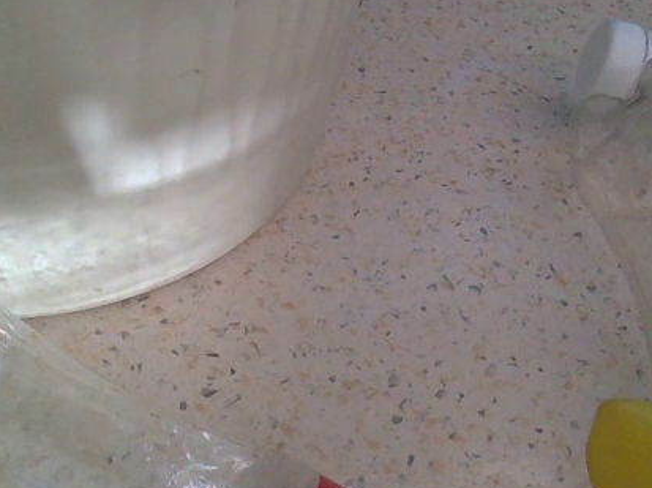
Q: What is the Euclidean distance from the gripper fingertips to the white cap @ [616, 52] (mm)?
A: 205 millimetres
